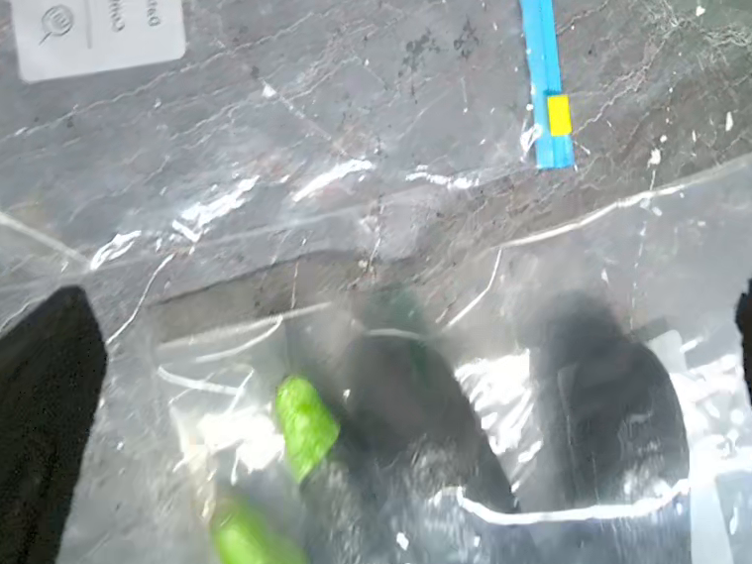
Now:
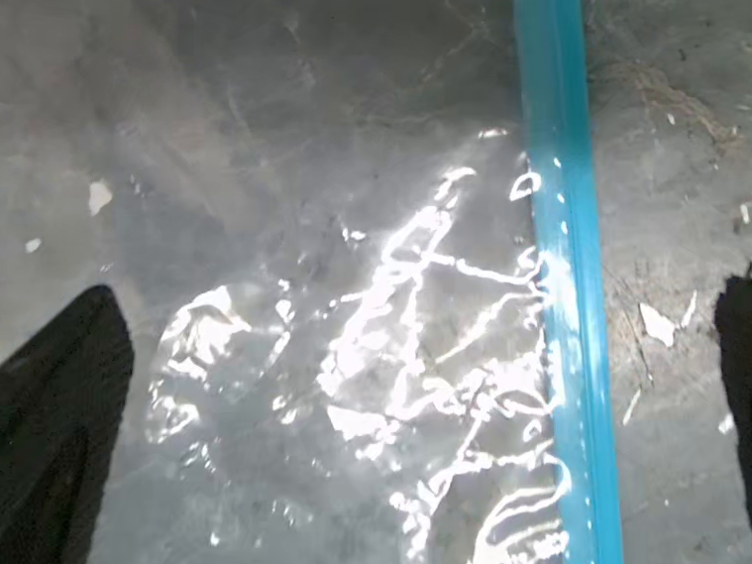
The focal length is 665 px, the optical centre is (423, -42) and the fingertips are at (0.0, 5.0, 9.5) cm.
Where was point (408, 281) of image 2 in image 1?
out of view
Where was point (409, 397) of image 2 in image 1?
out of view
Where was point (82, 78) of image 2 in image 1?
out of view
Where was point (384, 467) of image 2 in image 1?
[434, 14]
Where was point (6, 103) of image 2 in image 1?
out of view
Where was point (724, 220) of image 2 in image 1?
out of view
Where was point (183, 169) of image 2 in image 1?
out of view
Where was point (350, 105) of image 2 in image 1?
out of view
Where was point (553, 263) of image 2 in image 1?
out of view
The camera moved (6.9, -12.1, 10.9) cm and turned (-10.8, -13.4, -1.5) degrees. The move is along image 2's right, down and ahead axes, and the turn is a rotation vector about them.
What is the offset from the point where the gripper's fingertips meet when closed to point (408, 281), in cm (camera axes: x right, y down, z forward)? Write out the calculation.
Match in image 1: out of view, so can't triangulate
Depth by eye ~ 12.6 cm
Right of the camera ~ -0.3 cm
Down from the camera ~ 5.7 cm
From the fingertips = (right, down, depth) - fingertips = (-0.3, 5.7, 12.6) - (0.0, 5.0, 9.5) = (-0.3, 0.7, 3.1) cm
Would the fingertips close on that exact spot? no
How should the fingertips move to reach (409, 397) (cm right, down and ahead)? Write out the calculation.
Match in image 1: out of view, so can't triangulate
Depth by eye ~ 12.9 cm
Right of the camera ~ -0.3 cm
Down from the camera ~ 8.0 cm
From the fingertips = (right, down, depth) - fingertips = (-0.3, 8.0, 12.9) - (0.0, 5.0, 9.5) = (-0.3, 3.0, 3.4) cm
Would the fingertips close on that exact spot? no
